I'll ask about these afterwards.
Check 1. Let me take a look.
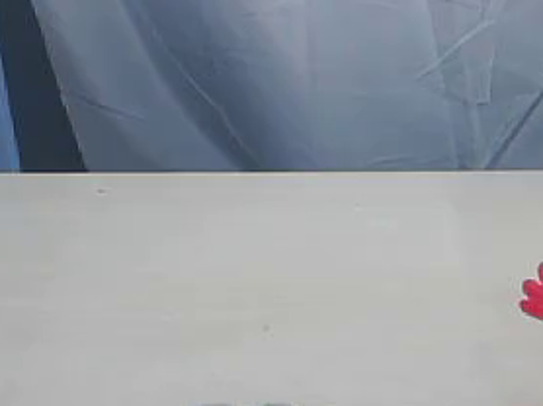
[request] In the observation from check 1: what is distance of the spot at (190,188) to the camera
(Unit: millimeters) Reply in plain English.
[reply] Roughly 685 mm from the viewpoint.
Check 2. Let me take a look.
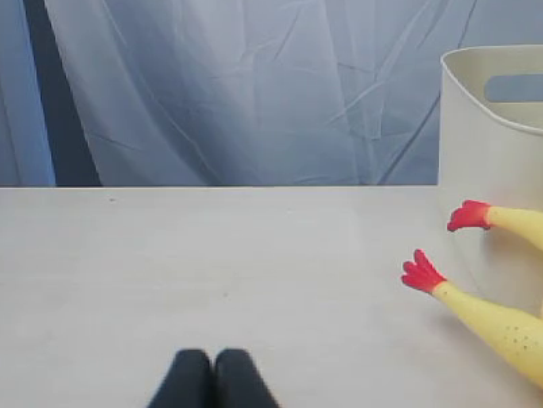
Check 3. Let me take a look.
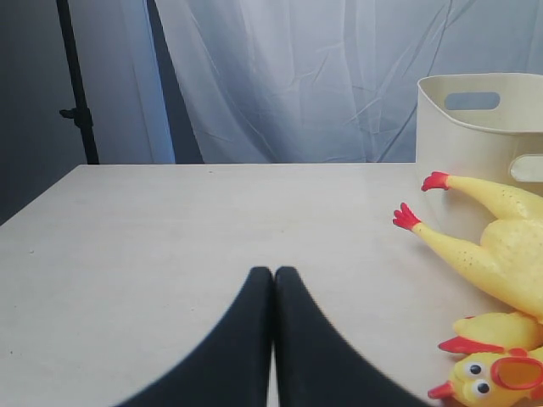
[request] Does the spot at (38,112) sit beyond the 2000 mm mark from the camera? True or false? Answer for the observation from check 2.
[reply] False.
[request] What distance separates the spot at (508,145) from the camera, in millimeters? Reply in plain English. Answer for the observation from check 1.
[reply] Its depth is about 850 mm.
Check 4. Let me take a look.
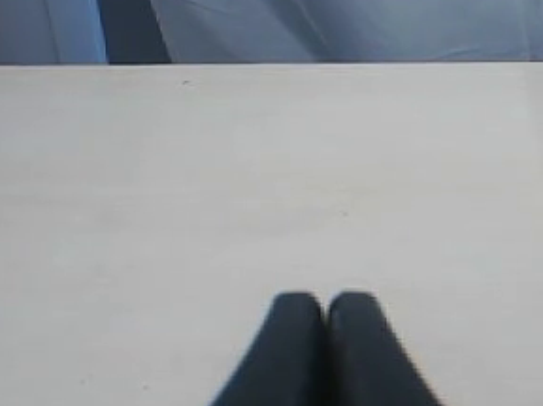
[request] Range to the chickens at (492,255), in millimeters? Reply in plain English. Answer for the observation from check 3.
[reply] That's 341 mm.
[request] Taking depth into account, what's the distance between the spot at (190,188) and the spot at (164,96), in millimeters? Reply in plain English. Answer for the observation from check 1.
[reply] approx 286 mm
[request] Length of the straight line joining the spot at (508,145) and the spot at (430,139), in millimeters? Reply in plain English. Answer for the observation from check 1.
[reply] I'd say 67 mm.
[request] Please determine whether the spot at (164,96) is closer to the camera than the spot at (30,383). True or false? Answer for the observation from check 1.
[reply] False.
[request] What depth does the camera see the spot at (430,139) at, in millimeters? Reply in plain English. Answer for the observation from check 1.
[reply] 863 mm, roughly.
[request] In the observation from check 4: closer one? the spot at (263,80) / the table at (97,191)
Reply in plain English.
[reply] I'd say the table at (97,191).
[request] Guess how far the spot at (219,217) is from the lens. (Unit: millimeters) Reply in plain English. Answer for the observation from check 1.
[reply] Roughly 641 mm.
